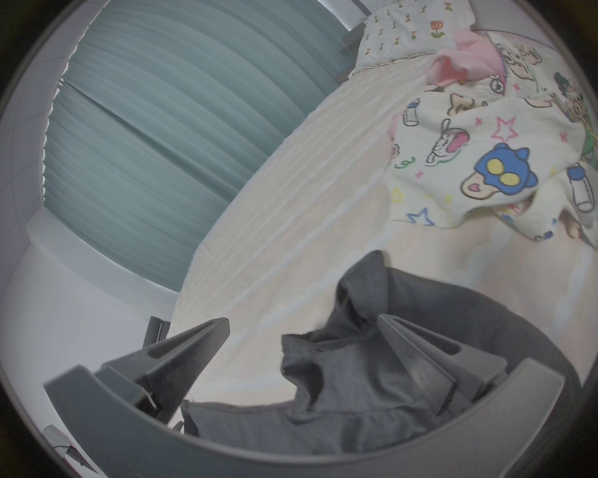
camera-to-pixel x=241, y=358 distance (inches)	7.8
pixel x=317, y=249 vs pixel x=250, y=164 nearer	pixel x=317, y=249
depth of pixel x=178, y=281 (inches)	72.6
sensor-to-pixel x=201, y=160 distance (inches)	41.5
